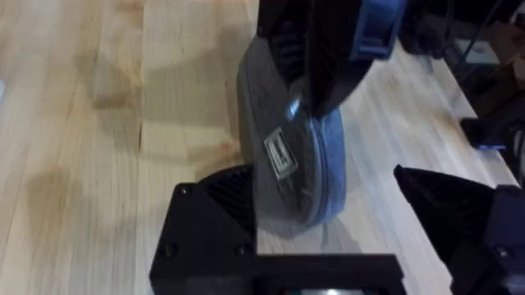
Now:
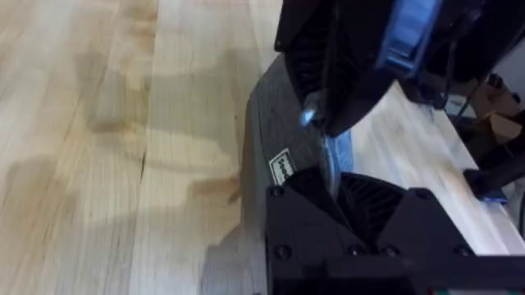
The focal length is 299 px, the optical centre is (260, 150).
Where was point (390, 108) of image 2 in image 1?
[386, 63]
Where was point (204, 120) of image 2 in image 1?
[195, 90]
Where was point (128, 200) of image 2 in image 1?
[129, 168]
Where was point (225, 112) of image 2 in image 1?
[215, 80]
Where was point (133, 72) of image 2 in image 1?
[124, 48]
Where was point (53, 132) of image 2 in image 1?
[57, 111]
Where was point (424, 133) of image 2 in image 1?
[420, 85]
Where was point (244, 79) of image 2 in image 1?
[234, 46]
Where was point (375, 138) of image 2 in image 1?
[368, 93]
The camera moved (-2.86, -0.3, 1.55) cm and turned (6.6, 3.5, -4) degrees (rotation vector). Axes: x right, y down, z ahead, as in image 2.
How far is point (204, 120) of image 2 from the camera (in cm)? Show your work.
Match in image 1: (195, 90)
Lens distortion: small
With the camera's turn undone = (195, 90) rotated by (-6.6, -3.5, 4) degrees = (180, 120)
Shift in x = 180 − 204 = -24 px
Pixels from centre = 180 − 260 = -80 px
Depth = (focal length × move right − pixels from centre × move ahead) ÷ shift = (299 × (-2.86) − (-80) × 1.55) ÷ (-24) = (-855.14 − (-124)) ÷ (-24) = -731.14 ÷ (-24) = 30.5 cm
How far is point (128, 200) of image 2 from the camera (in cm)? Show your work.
Match in image 1: (129, 168)
Lens distortion: small
With the camera's turn undone = (129, 168) rotated by (-6.6, -3.5, 4) degrees = (103, 194)
Shift in x = 103 − 128 = -25 px
Pixels from centre = 103 − 260 = -157 px
Depth = (focal length × move right − pixels from centre × move ahead) ÷ shift = (299 × (-2.86) − (-157) × 1.55) ÷ (-25) = (-855.14 − (-243.35)) ÷ (-25) = -611.79 ÷ (-25) = 24.5 cm
